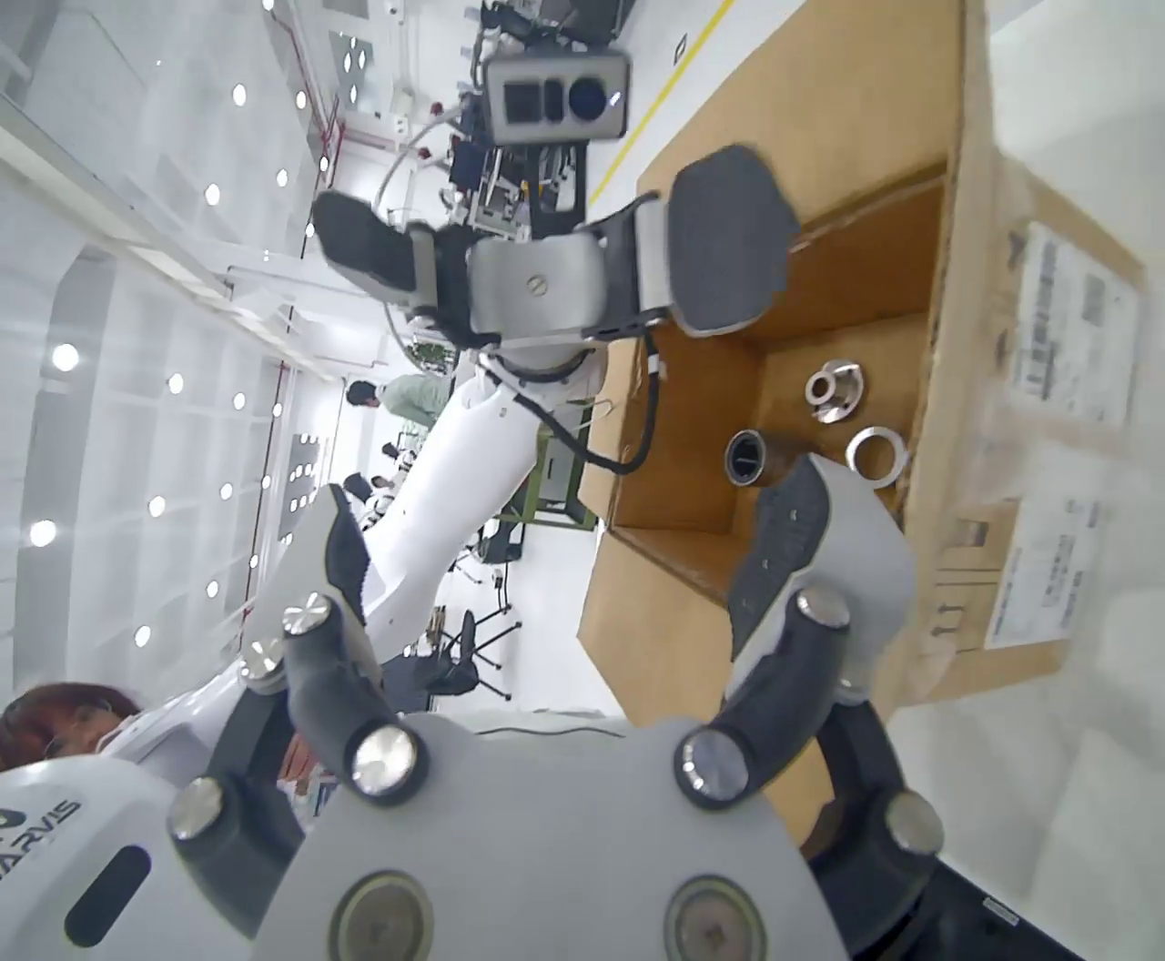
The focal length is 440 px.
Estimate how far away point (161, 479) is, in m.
4.36
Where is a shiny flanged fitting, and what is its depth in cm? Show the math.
Location: (832, 389)
Edges: (824, 365), (850, 416)
Apparent size = sqrt((850 - 824)^2 + (416 - 365)^2) = 57 px
True size: about 5.2 cm
Distance = focal length * true size / apparent size = 440 * 5.2 / 57 = 40.1 cm
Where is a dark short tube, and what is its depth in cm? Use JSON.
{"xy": [747, 456], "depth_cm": 42.1}
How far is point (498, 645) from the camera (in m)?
3.60
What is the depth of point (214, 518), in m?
5.17
